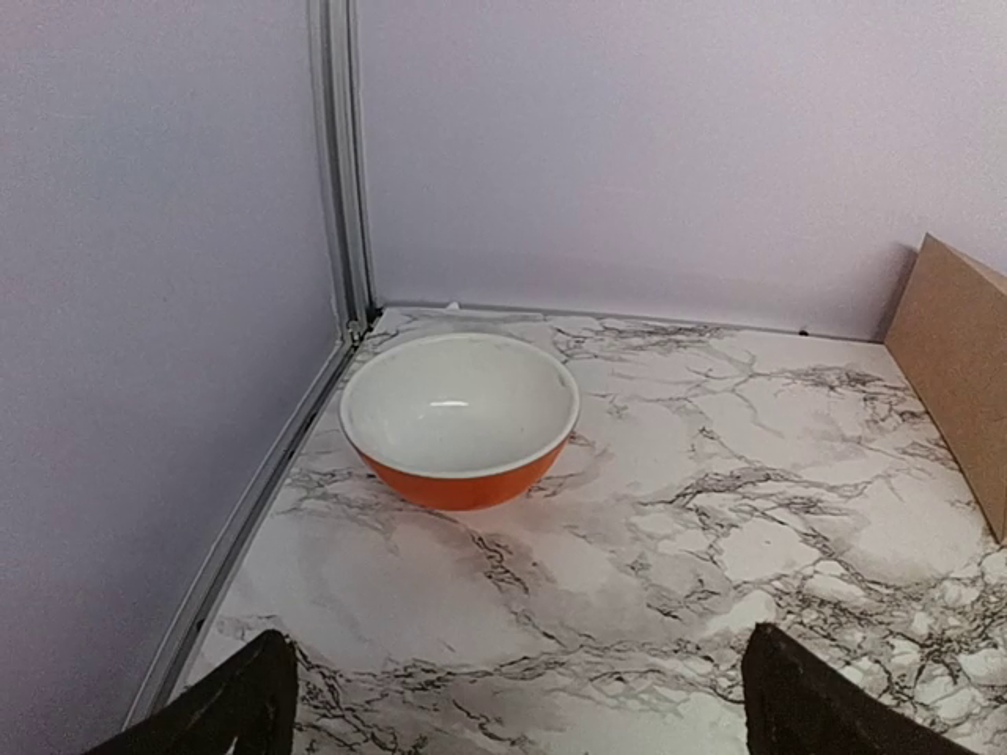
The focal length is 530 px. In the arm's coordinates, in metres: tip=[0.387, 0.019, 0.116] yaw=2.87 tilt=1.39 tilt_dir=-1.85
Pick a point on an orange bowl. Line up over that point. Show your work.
Orange bowl: at (460, 416)
Spot straight below the gripper: below the picture
Offset right in the picture: about -0.030 m
Offset up in the picture: about 0.191 m
Picture right, in the arm's axes = (cos(yaw), sin(yaw)) = (cos(2.87), sin(2.87)) = (-0.963, 0.268)
Picture up, in the arm's axes = (-sin(yaw), cos(yaw)) = (-0.268, -0.963)
Move = offset right * picture right + offset up * picture up = -0.030 * (-0.963, 0.268) + 0.191 * (-0.268, -0.963) = (-0.022, -0.192) m
Target = tip + move = (0.387, 0.019) + (-0.022, -0.192) = (0.365, -0.173) m
Distance to move = sqrt((-0.022)^2 + (-0.192)^2) = 0.193 m
Lined up already (within 0.02 m)? 0.193 >= 0.02, so no
